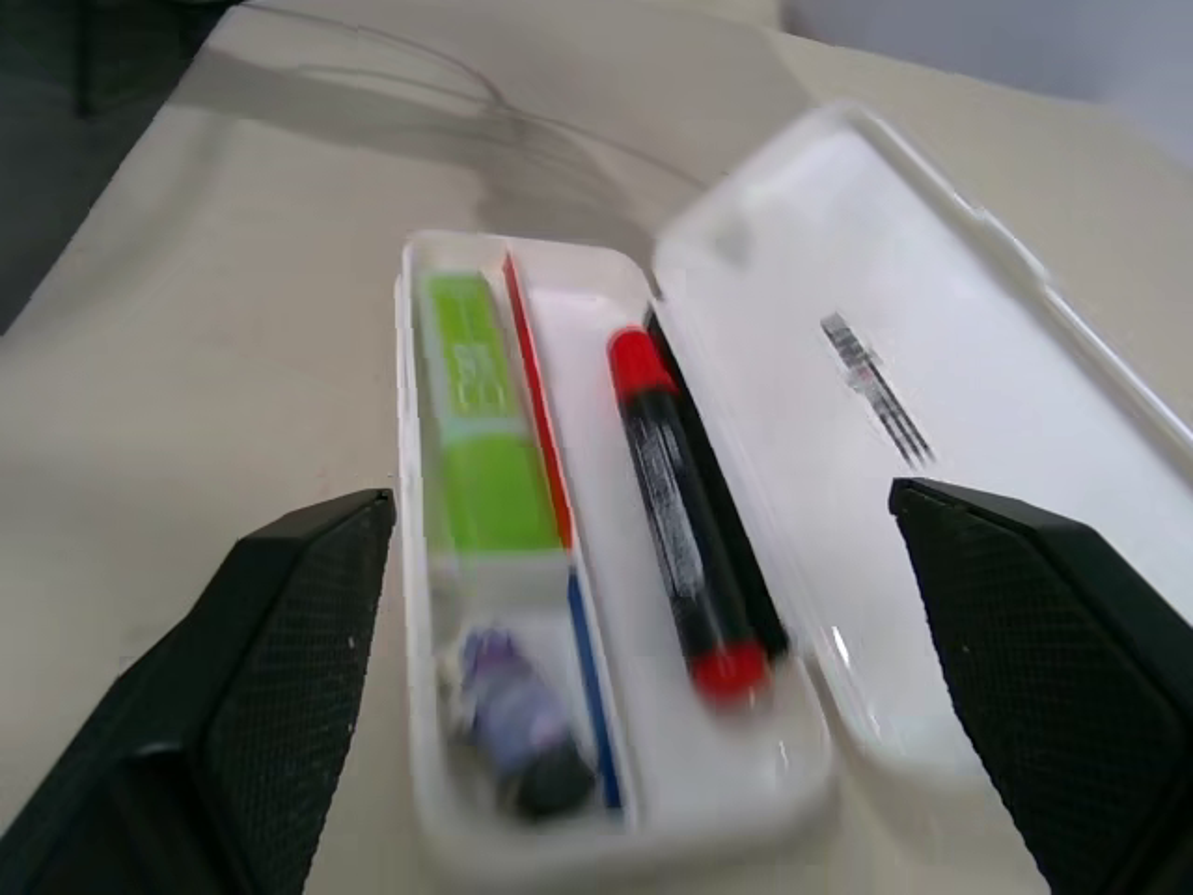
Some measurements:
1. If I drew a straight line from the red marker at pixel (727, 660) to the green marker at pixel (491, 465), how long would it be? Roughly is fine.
8 centimeters.
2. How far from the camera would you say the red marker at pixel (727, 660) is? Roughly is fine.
17 centimeters.
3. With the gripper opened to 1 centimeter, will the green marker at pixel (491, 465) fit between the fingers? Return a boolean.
False
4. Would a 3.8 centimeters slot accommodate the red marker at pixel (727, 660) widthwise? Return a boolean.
True
